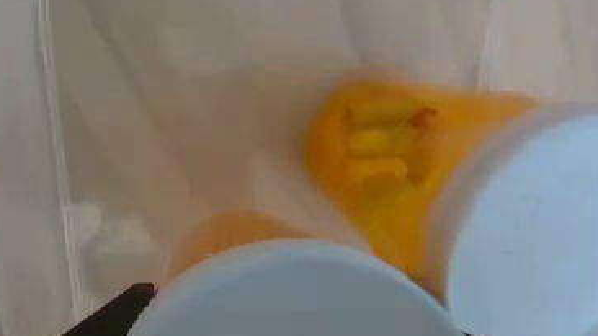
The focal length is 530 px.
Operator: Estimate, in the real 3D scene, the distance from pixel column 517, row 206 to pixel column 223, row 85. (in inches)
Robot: around 3 inches
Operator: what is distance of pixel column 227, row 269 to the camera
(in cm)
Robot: around 6 centimeters
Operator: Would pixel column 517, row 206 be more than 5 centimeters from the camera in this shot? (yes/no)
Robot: yes
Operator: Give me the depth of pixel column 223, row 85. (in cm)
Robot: around 14 centimeters
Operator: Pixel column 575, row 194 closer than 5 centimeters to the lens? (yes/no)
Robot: no
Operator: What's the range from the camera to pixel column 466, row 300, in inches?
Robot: around 4 inches
